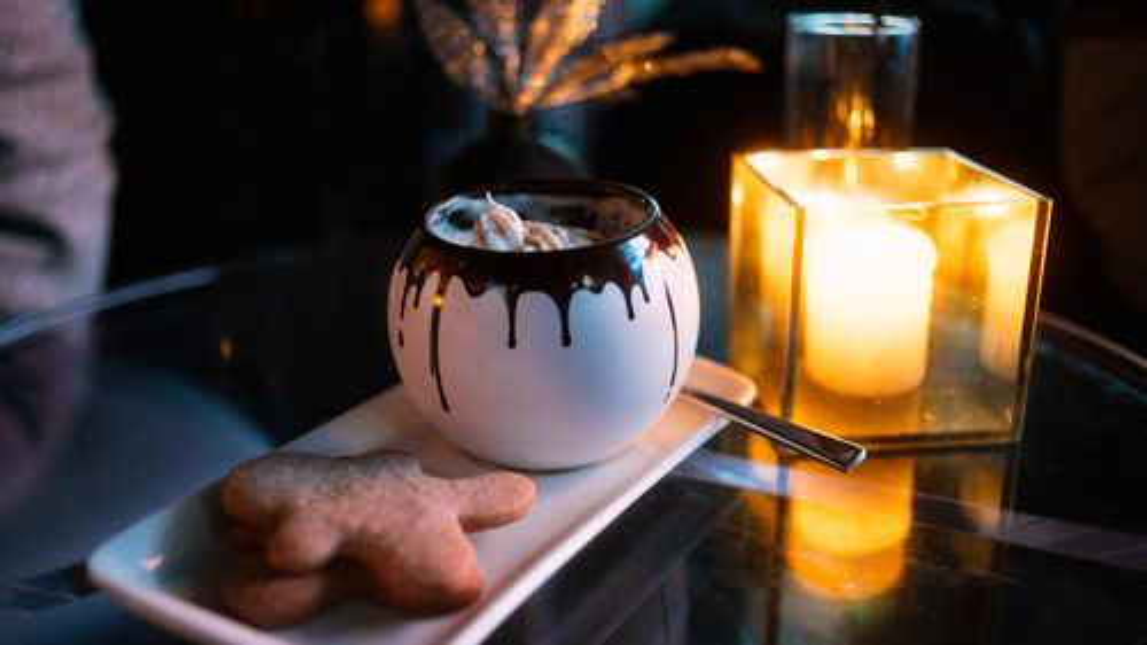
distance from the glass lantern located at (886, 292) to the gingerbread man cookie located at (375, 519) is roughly one hundred eighty-nine millimetres
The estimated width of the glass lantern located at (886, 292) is one hundred two millimetres.
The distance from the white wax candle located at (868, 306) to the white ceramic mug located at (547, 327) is one hundred twenty-six millimetres.
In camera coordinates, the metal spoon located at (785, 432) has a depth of four hundred ninety-three millimetres.
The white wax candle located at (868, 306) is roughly fifty-seven millimetres across.
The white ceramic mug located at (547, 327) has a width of ninety millimetres.
